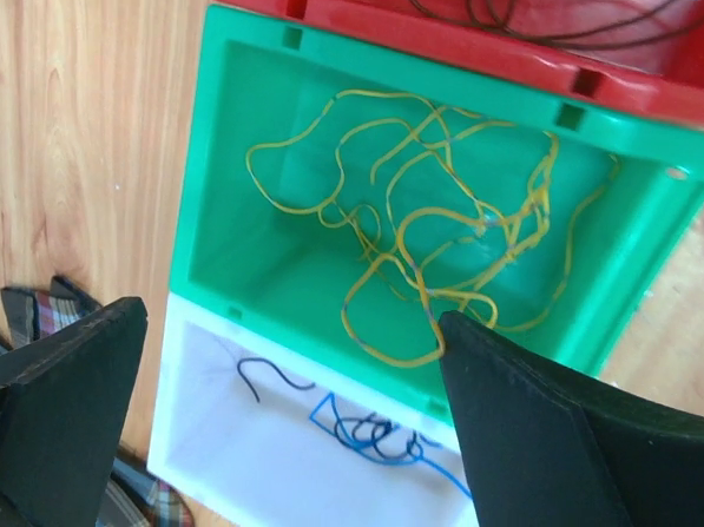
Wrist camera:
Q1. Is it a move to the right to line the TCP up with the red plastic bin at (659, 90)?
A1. yep

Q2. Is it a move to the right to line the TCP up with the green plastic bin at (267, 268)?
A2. nope

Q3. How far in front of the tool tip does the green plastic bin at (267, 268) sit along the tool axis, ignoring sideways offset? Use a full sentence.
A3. In the pointing direction, the distance still to close between the jaws and the green plastic bin at (267, 268) is 67 millimetres.

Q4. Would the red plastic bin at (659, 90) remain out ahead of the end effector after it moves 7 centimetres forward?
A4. nope

